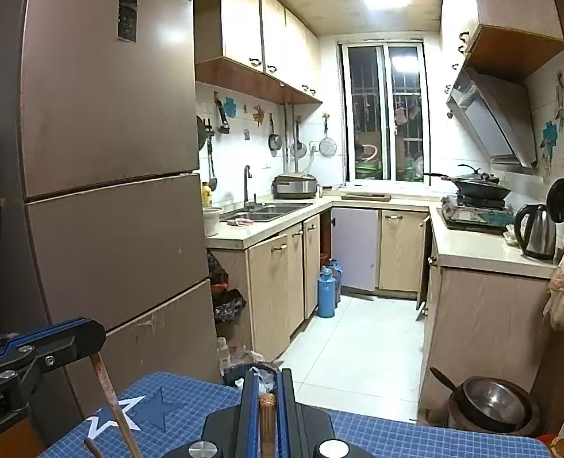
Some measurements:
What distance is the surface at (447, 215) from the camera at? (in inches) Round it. It's 68 inches away.
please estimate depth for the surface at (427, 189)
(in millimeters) Somewhere near 2958 millimeters.
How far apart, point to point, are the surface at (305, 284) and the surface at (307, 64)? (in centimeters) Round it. Straight line: 174 centimeters.
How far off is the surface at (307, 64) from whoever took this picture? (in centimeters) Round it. Depth: 265 centimeters.
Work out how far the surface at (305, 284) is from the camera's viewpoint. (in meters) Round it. It's 2.24 meters away.
